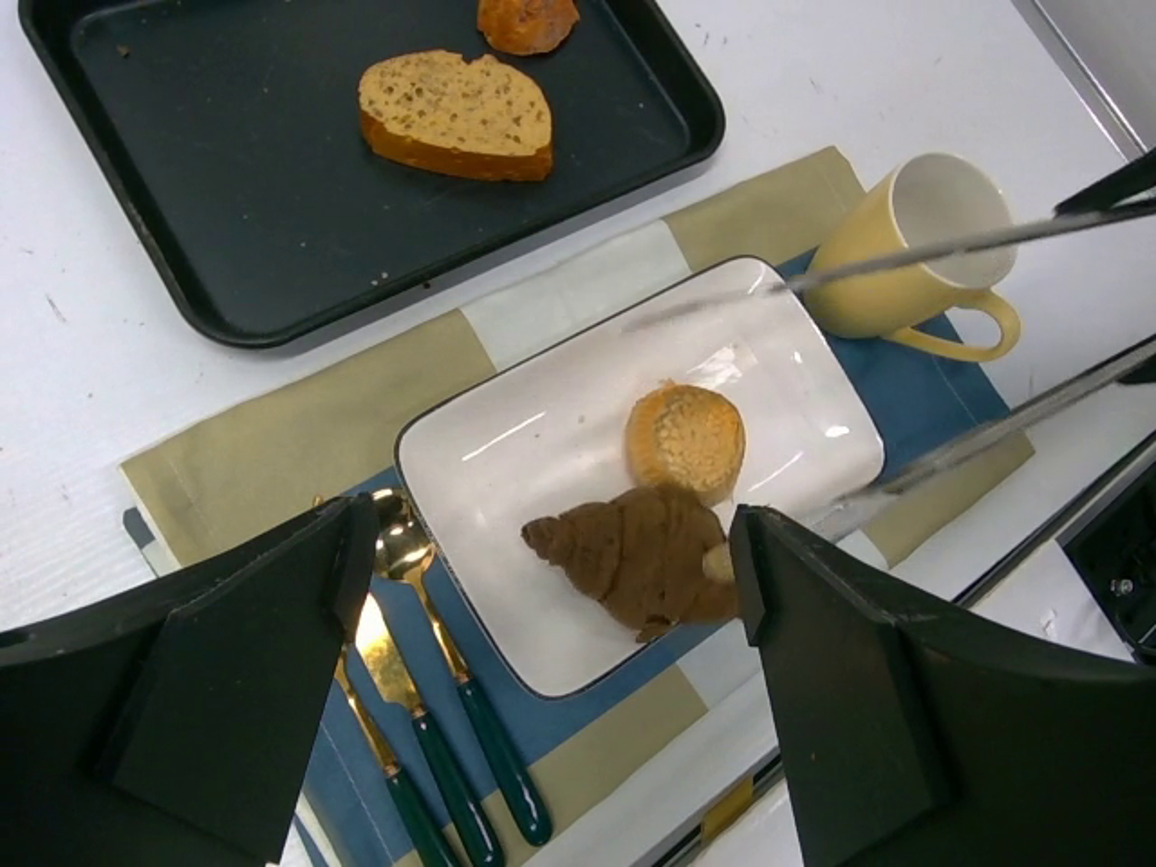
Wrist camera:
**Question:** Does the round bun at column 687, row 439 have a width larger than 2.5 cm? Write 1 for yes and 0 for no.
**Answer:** 1

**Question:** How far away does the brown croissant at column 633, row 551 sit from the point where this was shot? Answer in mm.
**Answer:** The depth is 321 mm.

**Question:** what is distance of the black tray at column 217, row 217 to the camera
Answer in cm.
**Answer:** 37.1 cm or so.

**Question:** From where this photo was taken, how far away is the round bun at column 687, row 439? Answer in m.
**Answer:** Around 0.357 m.

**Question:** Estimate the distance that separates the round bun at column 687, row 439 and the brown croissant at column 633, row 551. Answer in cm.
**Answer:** Close to 6.9 cm.

